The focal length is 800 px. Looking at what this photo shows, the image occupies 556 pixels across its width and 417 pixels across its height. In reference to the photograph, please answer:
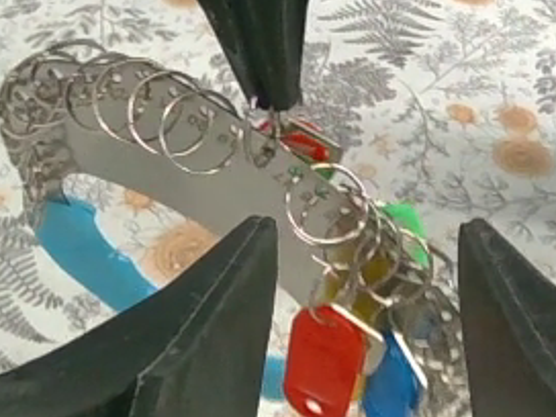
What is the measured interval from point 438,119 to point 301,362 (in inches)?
12.91

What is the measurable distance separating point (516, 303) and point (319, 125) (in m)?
0.432

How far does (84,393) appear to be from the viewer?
7.6 centimetres

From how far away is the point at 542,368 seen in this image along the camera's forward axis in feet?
0.263

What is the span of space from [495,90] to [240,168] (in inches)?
15.24

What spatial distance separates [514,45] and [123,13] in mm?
306

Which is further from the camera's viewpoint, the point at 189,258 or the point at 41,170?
the point at 189,258

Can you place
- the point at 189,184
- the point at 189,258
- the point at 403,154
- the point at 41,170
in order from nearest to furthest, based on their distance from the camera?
the point at 189,184 → the point at 41,170 → the point at 189,258 → the point at 403,154

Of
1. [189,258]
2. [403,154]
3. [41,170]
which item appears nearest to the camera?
[41,170]

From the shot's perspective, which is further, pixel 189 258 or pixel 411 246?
pixel 189 258

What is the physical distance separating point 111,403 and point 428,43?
565mm

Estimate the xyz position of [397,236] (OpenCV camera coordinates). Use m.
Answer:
(0.034, 0.008, 0.224)

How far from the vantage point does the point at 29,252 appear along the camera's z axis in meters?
0.445

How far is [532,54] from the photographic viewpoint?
0.593 meters

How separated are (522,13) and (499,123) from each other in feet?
0.523

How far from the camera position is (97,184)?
483 mm

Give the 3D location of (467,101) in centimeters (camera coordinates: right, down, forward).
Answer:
(13.4, -7.6, 54.9)

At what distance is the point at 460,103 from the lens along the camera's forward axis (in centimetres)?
54.7

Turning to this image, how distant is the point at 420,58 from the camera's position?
587 mm

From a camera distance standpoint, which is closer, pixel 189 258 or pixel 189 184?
pixel 189 184

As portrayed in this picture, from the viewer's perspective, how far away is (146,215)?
0.465 m

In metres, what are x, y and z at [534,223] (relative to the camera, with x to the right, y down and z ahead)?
(0.153, 0.010, 0.462)

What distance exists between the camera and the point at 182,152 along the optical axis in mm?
218
